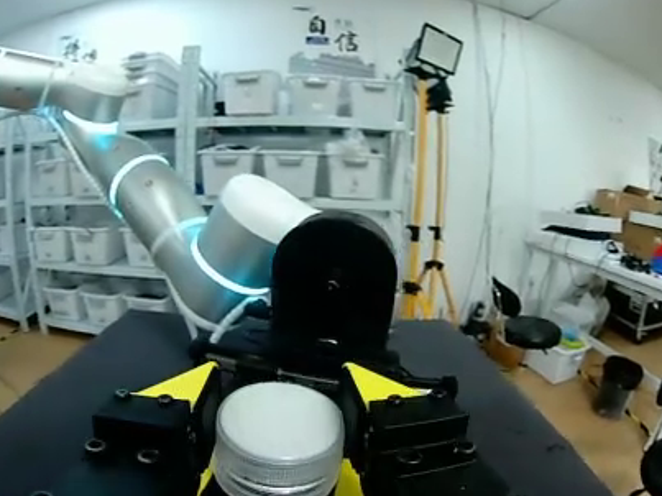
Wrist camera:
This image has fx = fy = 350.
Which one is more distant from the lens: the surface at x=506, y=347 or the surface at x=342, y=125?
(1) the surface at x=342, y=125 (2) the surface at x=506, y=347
2
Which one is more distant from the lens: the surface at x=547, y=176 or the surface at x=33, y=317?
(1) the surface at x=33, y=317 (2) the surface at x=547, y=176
2
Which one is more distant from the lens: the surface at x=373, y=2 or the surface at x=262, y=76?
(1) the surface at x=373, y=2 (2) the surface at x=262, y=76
1
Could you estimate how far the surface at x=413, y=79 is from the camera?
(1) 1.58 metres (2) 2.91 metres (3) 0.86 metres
1
